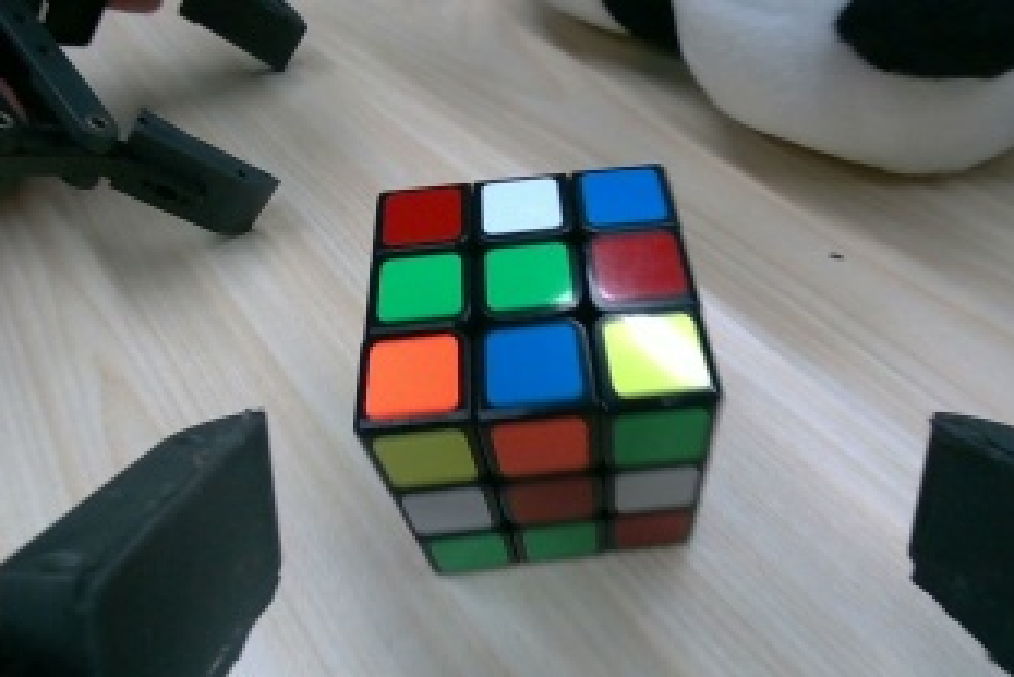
Q1. Width of the cube near <541, 384> please. Tell me briefly.
A1. The cube near <541, 384>: about 2.1 inches.

Q2. Please tell me the depth of the cube near <541, 384> as seen from the camera. Tell me briefly.
A2. 4.2 inches.

